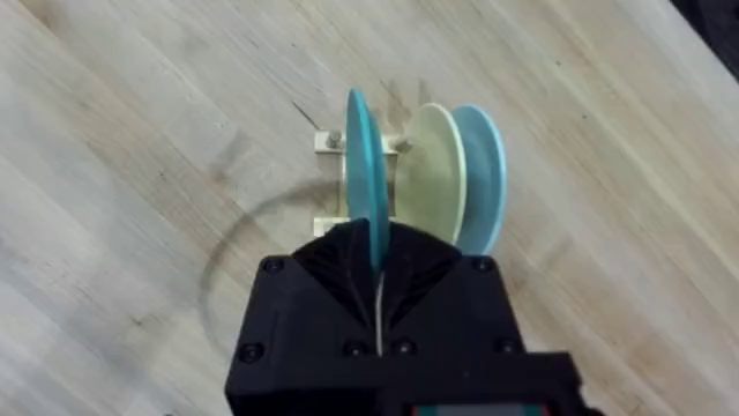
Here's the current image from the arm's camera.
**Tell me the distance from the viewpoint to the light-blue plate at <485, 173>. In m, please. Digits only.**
0.255

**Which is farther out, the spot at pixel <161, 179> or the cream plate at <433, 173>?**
spot at pixel <161, 179>

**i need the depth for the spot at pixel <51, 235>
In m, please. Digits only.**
0.321

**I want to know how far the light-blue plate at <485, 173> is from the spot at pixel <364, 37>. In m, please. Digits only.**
0.172

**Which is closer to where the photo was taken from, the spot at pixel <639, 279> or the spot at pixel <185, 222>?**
spot at pixel <185, 222>

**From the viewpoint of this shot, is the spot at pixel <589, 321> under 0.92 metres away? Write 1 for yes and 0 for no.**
1

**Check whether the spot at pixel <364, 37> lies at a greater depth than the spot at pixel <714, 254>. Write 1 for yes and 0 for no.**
0

